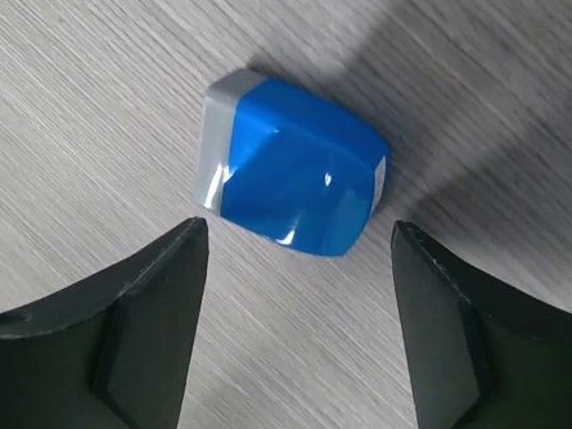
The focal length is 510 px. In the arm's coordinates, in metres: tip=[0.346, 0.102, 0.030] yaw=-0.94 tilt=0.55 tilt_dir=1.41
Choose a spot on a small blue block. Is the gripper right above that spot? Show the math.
Small blue block: pixel (292, 170)
Spot straight below the gripper: (297, 230)
Offset right in the picture ≈ 0.001 m
Offset up in the picture ≈ 0.024 m
Picture right, in the arm's axes = (cos(yaw), sin(yaw)) = (cos(-0.94), sin(-0.94)) = (0.590, -0.808)
Picture up, in the arm's axes = (-sin(yaw), cos(yaw)) = (0.808, 0.590)
Move = offset right · picture right + offset up · picture up = 0.001 · (0.590, -0.808) + 0.024 · (0.808, 0.590) = (0.020, 0.013) m
New position = tip + move = (0.346, 0.102) + (0.020, 0.013) = (0.366, 0.115) m
Length of the move = √(0.020² + 0.013²) = 0.024 m
Lined up (within 0.02 m)? 0.024 ≥ 0.02, so no
